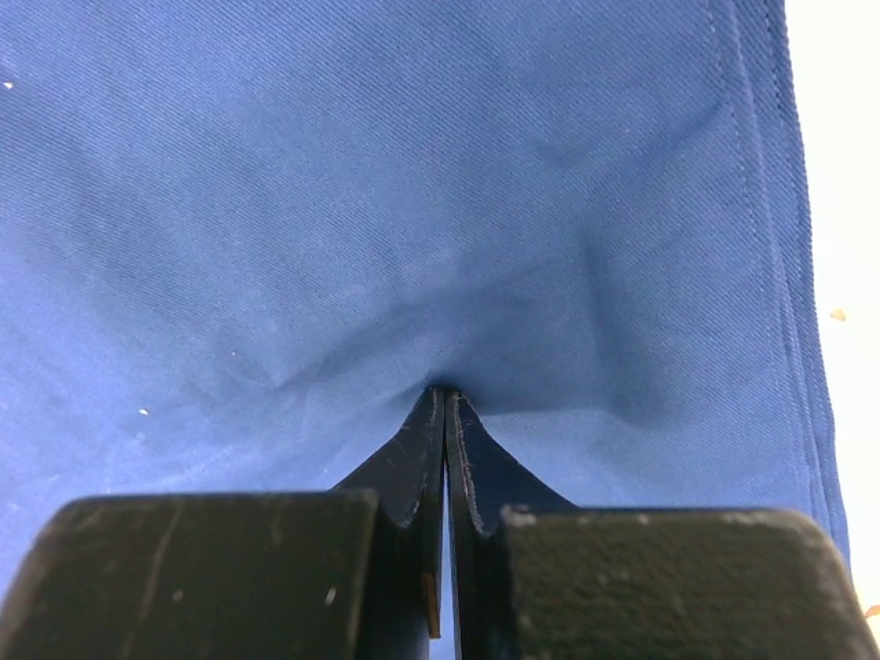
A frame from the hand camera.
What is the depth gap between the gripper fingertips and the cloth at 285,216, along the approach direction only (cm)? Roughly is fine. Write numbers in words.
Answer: One centimetre
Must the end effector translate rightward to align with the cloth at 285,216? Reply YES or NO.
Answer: NO
